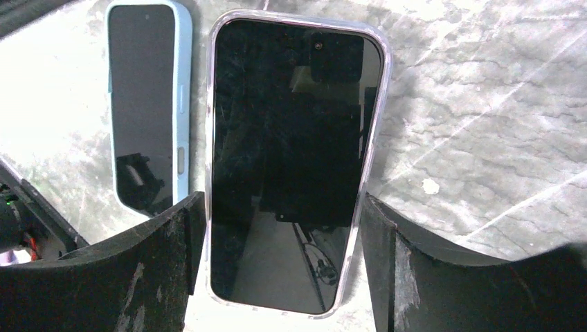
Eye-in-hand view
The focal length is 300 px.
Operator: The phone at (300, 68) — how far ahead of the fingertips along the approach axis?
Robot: 2.7cm
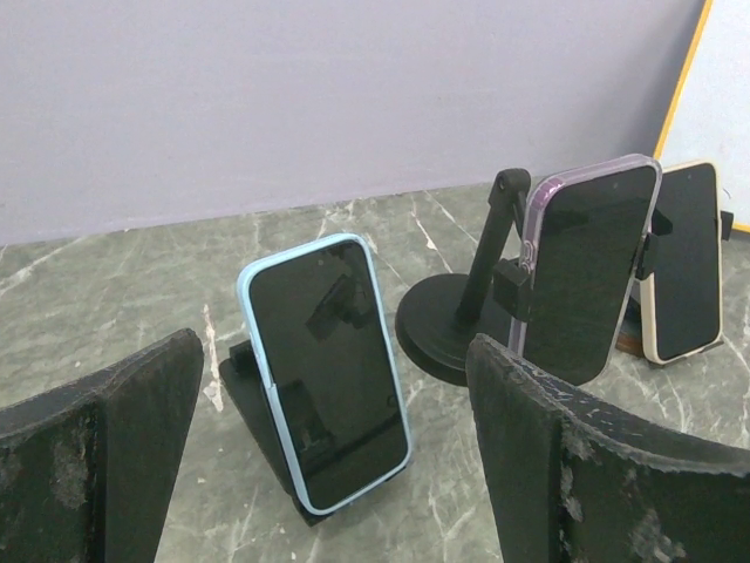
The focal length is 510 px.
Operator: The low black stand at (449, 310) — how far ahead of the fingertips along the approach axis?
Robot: 16.8cm
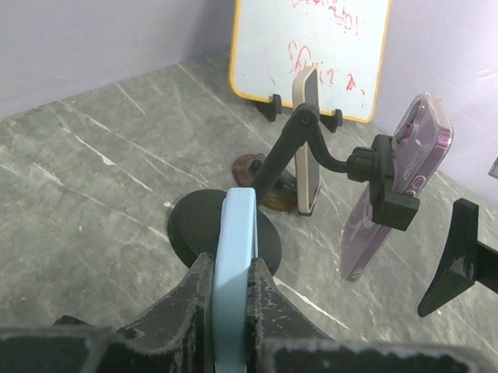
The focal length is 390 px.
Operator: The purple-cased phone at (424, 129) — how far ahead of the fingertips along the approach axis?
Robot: 12.3cm
